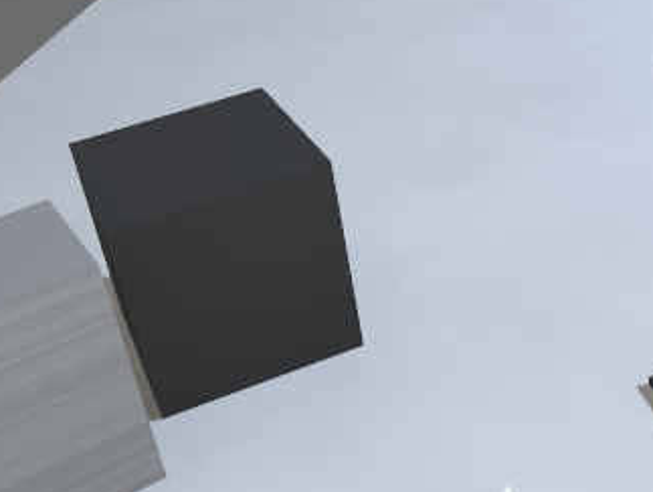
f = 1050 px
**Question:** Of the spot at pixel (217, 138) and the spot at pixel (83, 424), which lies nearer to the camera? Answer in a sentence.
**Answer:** Between the spot at pixel (217, 138) and the spot at pixel (83, 424), the one closer to the camera is the spot at pixel (83, 424).

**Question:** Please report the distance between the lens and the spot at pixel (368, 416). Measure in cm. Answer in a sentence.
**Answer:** Along the camera's viewing axis, the spot at pixel (368, 416) is 25.7 cm out.

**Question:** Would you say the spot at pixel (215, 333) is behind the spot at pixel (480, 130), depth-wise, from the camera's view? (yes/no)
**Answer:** No

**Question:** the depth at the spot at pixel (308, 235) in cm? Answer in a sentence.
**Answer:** Seen from the camera, the spot at pixel (308, 235) lies at a depth of 26.0 cm.

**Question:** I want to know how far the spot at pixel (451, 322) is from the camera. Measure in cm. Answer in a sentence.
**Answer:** From where the picture was taken, the spot at pixel (451, 322) is about 28.3 cm away.

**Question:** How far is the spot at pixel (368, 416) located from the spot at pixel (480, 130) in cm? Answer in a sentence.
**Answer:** Measured in 3D, the distance from the spot at pixel (368, 416) to the spot at pixel (480, 130) is 15.3 cm.

